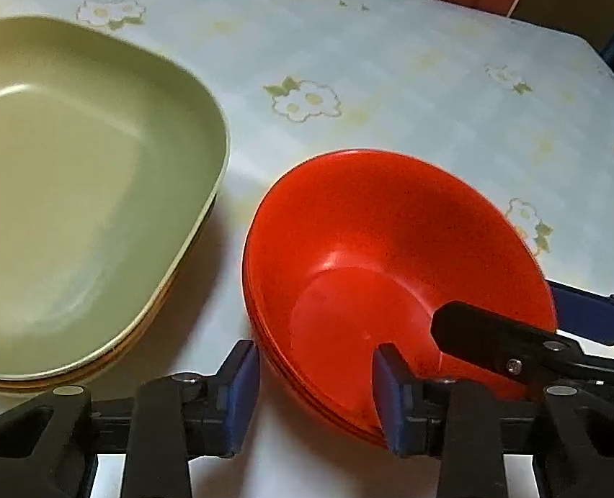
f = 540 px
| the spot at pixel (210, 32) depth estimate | 0.294 meters. |
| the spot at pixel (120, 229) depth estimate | 0.180 meters. |
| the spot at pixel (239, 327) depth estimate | 0.181 meters. |
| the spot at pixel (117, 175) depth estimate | 0.192 meters. |
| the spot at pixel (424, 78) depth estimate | 0.336 meters. |
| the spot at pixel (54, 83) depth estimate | 0.198 meters. |
